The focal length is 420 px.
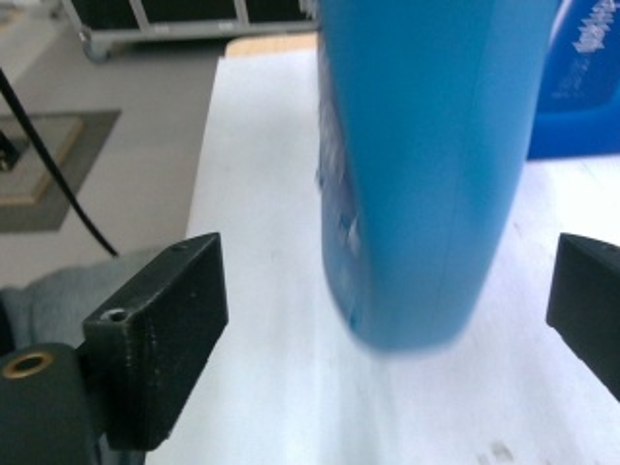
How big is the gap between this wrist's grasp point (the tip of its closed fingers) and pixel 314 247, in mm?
162

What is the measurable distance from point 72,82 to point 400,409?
2104 millimetres

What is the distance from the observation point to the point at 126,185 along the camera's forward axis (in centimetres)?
138.4

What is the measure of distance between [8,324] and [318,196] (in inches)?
10.10

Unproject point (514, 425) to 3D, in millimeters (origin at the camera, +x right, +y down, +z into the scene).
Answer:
(96, 91, 189)

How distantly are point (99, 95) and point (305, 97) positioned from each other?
1.68 metres

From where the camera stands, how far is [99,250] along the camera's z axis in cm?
117.7

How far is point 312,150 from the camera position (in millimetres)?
339

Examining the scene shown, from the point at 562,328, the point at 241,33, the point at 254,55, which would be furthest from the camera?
the point at 241,33

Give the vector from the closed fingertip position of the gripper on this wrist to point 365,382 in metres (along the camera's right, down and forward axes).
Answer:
(0.009, 0.069, 0.100)

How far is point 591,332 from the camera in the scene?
8.2 cm

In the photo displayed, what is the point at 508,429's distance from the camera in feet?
0.62

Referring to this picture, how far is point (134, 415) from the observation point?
0.07m

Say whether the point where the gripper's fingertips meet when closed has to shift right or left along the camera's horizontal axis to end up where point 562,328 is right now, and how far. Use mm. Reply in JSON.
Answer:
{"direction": "right", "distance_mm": 39}

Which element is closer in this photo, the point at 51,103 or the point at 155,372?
the point at 155,372

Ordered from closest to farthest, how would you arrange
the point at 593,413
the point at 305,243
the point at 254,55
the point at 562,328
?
the point at 562,328
the point at 593,413
the point at 305,243
the point at 254,55

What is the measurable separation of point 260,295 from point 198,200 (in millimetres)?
99

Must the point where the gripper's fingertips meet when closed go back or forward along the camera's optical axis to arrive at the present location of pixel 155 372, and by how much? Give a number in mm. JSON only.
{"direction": "back", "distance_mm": 39}

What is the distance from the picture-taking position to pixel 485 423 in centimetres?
19.1

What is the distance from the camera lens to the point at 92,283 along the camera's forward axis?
1.227 ft

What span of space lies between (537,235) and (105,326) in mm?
266

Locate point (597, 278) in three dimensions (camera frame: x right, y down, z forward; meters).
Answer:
(0.058, 0.009, 0.079)

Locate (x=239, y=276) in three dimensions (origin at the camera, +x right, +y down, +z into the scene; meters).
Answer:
(-0.042, 0.027, 0.263)

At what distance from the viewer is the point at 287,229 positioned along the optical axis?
28.5 cm

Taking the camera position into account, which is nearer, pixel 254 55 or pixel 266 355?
pixel 266 355

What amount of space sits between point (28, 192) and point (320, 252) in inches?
52.84

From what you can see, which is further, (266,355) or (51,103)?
(51,103)
